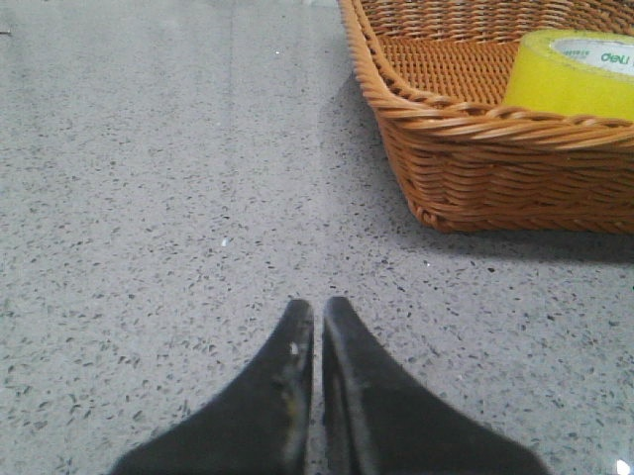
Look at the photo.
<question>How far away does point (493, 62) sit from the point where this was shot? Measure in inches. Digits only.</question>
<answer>16.1</answer>
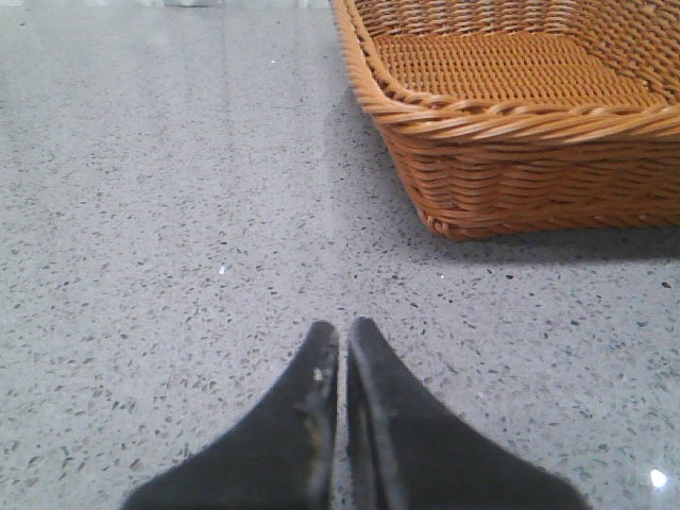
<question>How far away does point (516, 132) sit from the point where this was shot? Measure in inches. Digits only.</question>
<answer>6.6</answer>
